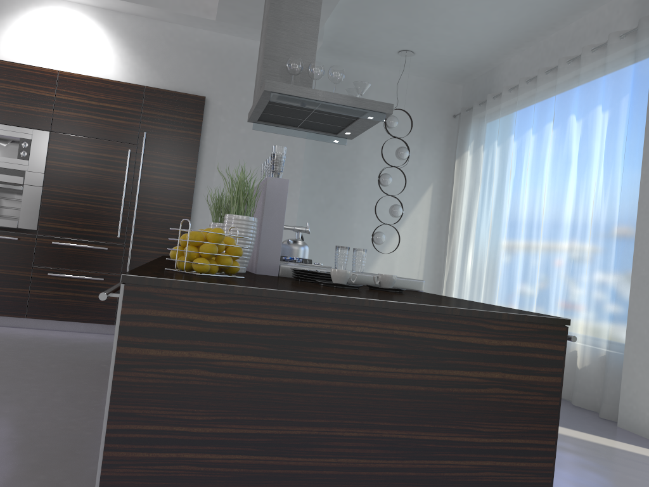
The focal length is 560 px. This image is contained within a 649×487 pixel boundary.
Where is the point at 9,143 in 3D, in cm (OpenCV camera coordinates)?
(-311, -99, 555)

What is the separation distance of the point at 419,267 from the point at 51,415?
520 centimetres

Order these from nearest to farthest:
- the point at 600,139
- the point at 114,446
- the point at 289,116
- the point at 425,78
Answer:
the point at 114,446 < the point at 289,116 < the point at 600,139 < the point at 425,78

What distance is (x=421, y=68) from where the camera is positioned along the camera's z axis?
23.1 feet

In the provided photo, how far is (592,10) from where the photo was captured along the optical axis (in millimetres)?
5118

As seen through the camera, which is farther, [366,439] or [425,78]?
[425,78]

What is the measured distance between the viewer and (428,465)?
1566 millimetres

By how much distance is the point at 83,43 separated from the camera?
5.54m

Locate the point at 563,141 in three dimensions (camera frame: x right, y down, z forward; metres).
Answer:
(2.21, -0.94, 5.21)

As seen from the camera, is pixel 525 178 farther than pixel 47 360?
Yes

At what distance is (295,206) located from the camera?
6049 mm

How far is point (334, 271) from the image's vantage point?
6.81 ft

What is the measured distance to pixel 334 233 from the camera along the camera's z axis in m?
7.05

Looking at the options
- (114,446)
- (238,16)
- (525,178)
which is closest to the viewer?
(114,446)

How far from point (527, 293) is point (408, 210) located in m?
2.23

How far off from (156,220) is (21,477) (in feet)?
12.2

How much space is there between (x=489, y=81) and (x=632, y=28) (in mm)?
2305

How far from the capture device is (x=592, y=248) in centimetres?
462

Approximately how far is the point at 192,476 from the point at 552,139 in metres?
4.86

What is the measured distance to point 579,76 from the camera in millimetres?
5058

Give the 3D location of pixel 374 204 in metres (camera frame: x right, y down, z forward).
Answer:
(0.64, -0.50, 7.18)

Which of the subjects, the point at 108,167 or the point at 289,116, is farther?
the point at 108,167

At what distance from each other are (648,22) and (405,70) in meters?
3.22
